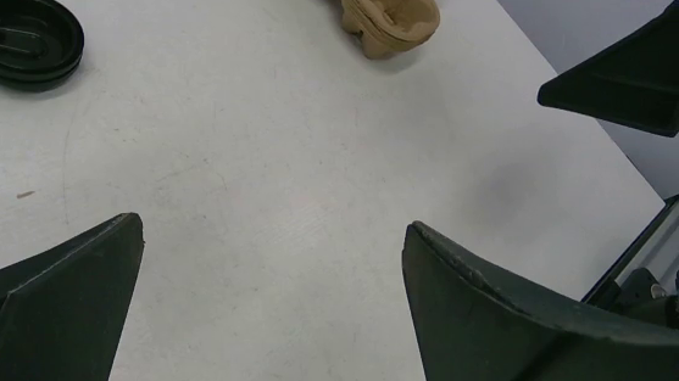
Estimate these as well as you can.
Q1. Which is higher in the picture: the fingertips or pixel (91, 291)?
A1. The fingertips.

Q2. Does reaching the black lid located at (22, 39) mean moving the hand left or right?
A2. Left.

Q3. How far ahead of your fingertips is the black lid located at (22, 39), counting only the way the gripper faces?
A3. Around 10.0 inches.

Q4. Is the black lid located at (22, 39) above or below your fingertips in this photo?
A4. Above.

